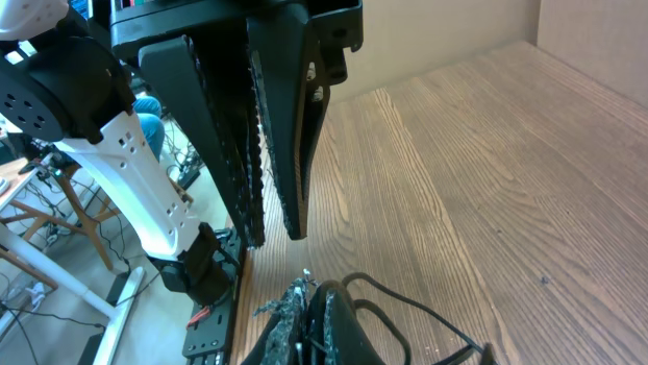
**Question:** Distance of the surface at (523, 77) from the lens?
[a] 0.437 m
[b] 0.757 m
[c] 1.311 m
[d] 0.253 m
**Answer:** b

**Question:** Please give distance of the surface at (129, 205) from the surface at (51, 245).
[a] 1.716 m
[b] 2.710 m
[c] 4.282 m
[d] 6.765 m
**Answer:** b

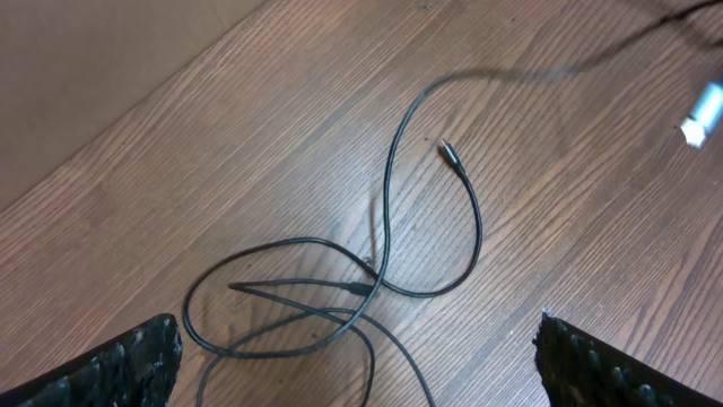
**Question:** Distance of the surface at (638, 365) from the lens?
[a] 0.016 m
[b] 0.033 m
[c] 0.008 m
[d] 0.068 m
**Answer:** d

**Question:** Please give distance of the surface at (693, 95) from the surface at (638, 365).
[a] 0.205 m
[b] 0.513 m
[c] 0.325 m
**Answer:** b

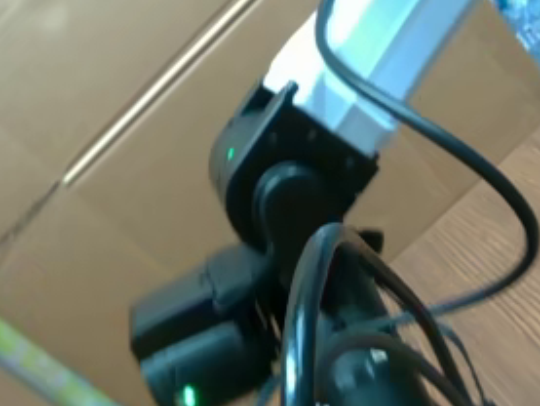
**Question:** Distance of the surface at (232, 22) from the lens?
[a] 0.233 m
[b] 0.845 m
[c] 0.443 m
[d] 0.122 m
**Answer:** b

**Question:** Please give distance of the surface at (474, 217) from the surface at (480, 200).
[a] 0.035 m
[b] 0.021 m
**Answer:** a

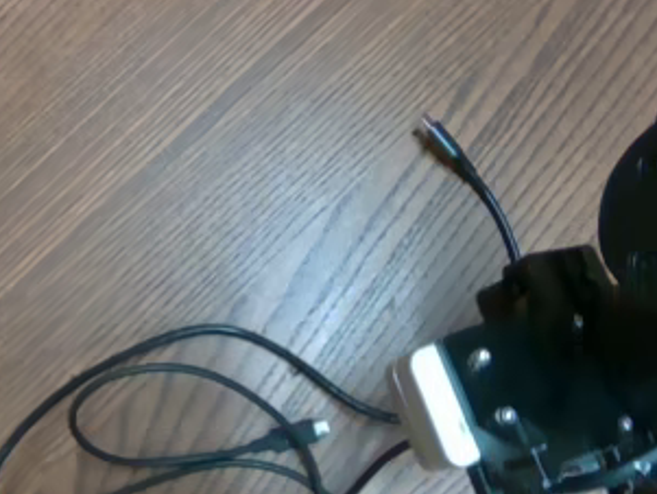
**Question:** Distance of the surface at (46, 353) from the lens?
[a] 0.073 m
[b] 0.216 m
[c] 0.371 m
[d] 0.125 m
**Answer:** c

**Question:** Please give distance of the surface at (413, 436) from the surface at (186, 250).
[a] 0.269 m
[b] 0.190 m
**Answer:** b

